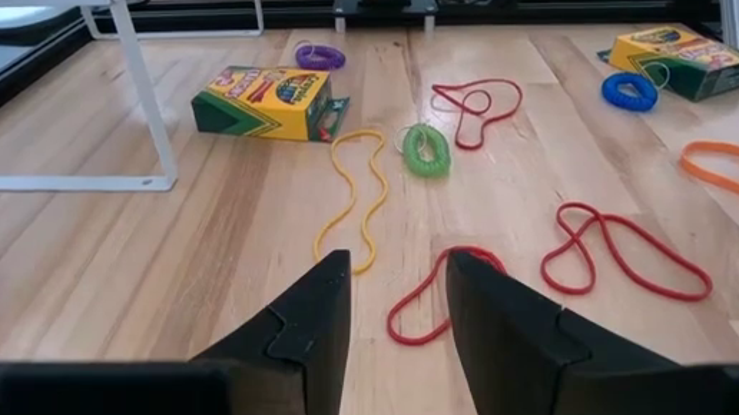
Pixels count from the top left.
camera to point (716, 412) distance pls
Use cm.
3.7 cm
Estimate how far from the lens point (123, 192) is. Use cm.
31.8 cm
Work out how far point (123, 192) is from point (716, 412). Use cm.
34.5 cm
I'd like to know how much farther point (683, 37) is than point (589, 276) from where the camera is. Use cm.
19.7 cm
